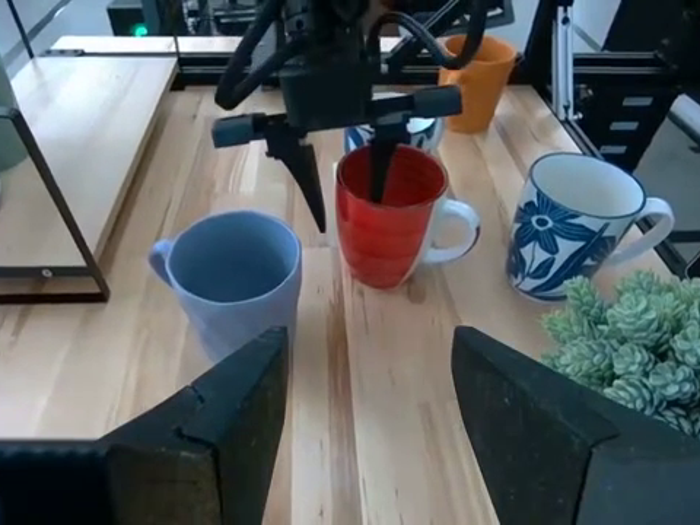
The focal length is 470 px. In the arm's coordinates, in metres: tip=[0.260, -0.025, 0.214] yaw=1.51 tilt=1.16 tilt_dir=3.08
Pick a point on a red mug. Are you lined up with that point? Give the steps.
Red mug: at (387, 228)
Where the gripper would land if lowered straight down: below the picture
Gap right in the picture ≈ 0.030 m
Gap up in the picture ≈ 0.214 m
Picture right, in the arm's axes = (cos(yaw), sin(yaw)) = (cos(1.51), sin(1.51)) = (0.061, 0.998)
Picture up, in the arm's axes = (-sin(yaw), cos(yaw)) = (-0.998, 0.061)
Move = gap right × picture right + gap up × picture up = 0.030 × (0.061, 0.998) + 0.214 × (-0.998, 0.061) = (-0.212, 0.043) m
Target = tip + move = (0.260, -0.025) + (-0.212, 0.043) = (0.048, 0.018) m
Distance to move = √((-0.212)² + 0.043²) = 0.216 m
Lined up (within 0.02 m)? 0.216 ≥ 0.02, so no
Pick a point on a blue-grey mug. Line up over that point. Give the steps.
Blue-grey mug: at (229, 264)
Where the gripper would land if lowered straight down: below the picture
Gap right in the picture ≈ -0.090 m
Gap up in the picture ≈ 0.200 m
Picture right, in the arm's axes = (cos(yaw), sin(yaw)) = (cos(1.51), sin(1.51)) = (0.061, 0.998)
Picture up, in the arm's axes = (-sin(yaw), cos(yaw)) = (-0.998, 0.061)
Move = gap right × picture right + gap up × picture up = -0.090 × (0.061, 0.998) + 0.200 × (-0.998, 0.061) = (-0.205, -0.078) m
Target = tip + move = (0.260, -0.025) + (-0.205, -0.078) = (0.055, -0.103) m
Distance to move = √((-0.205)² + (-0.078)²) = 0.219 m
Already lined up (within 0.02 m)? 0.219 ≥ 0.02, so no
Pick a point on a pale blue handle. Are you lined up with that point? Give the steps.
Pale blue handle: at (161, 250)
Where the gripper would land if lowered straight down: below the picture
Gap right in the picture ≈ -0.134 m
Gap up in the picture ≈ 0.187 m
Picture right, in the arm's axes = (cos(yaw), sin(yaw)) = (cos(1.51), sin(1.51)) = (0.061, 0.998)
Picture up, in the arm's axes = (-sin(yaw), cos(yaw)) = (-0.998, 0.061)
Move = gap right × picture right + gap up × picture up = -0.134 × (0.061, 0.998) + 0.187 × (-0.998, 0.061) = (-0.195, -0.122) m
Target = tip + move = (0.260, -0.025) + (-0.195, -0.122) = (0.065, -0.147) m
Distance to move = √((-0.195)² + (-0.122)²) = 0.230 m
Lined up (within 0.02 m)? 0.230 ≥ 0.02, so no
